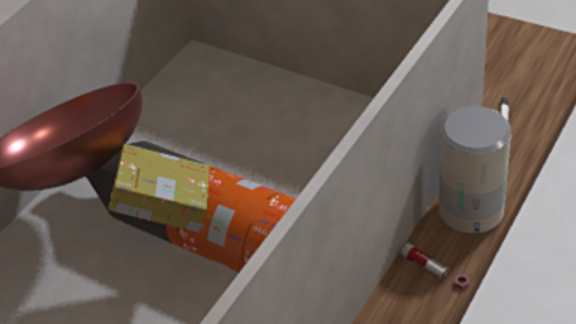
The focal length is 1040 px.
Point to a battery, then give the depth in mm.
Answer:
(425, 261), 1027 mm

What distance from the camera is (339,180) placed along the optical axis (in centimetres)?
85.5

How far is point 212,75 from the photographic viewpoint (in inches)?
50.01

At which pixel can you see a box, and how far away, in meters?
[161, 188], 0.945 meters

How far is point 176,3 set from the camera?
1.268 meters

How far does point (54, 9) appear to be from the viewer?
42.40 inches

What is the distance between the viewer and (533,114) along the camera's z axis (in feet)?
3.867

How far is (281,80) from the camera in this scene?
4.112 feet

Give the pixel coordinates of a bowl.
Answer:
(60, 129)

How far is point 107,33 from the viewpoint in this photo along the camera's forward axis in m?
1.168

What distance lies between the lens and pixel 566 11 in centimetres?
236.3

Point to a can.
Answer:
(473,168)
